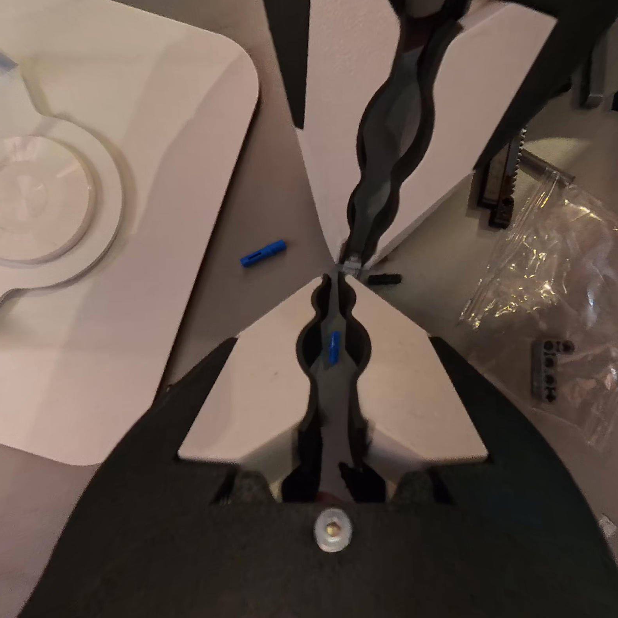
Tell me the distance from the camera to the blue pin @ column 333, row 347.
A) 0.155 m
B) 0.102 m
C) 0.355 m
D) 0.234 m
A
Next: the point at column 398, row 375 or the point at column 415, row 61, which is closer to the camera?
A) the point at column 415, row 61
B) the point at column 398, row 375
B
Figure out whether the point at column 468, row 596 or the point at column 509, row 445 is nearer the camera.
A) the point at column 468, row 596
B) the point at column 509, row 445
A
What's the spatial distance between the point at column 509, row 445 and the blue pin @ column 333, row 347?
A) 0.269 m
B) 0.098 m
C) 0.445 m
D) 0.162 m
B
how far away is the point at column 468, row 596 from the point at column 398, row 375
A) 0.024 m
B) 0.007 m
C) 0.045 m
D) 0.013 m
C
Camera distance of the point at column 329, row 137?
A) 0.106 m
B) 0.346 m
C) 0.192 m
D) 0.626 m
A
